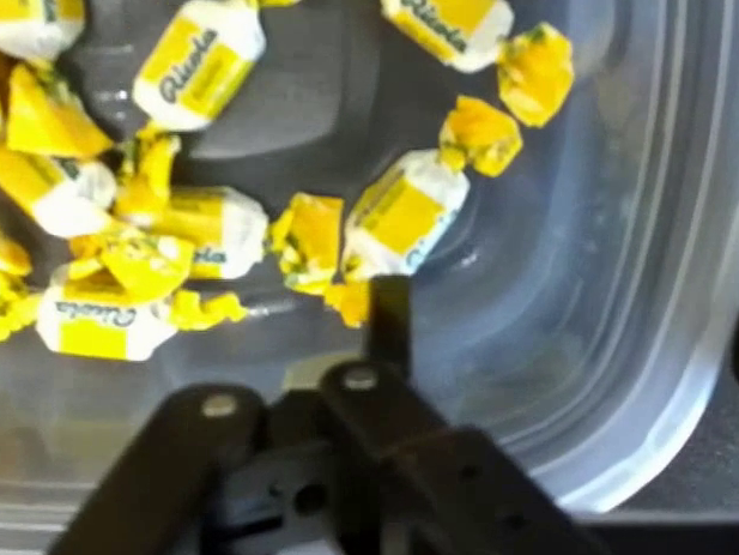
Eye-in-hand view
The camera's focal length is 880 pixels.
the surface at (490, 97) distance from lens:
17.4 centimetres
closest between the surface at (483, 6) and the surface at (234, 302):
the surface at (483, 6)
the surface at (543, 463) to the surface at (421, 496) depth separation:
6.7 centimetres
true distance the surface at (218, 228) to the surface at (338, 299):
2.8 centimetres
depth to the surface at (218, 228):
17.5 centimetres
